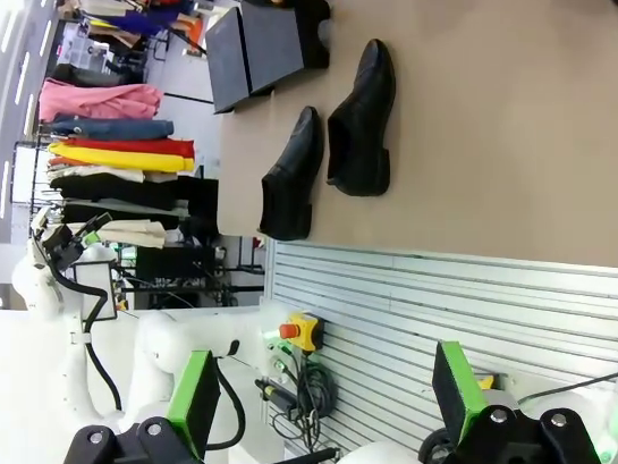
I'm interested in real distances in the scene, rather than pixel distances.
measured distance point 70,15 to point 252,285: 15.0 ft
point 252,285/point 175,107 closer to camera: point 252,285
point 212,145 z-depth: 11.4 ft
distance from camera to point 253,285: 9.6 ft
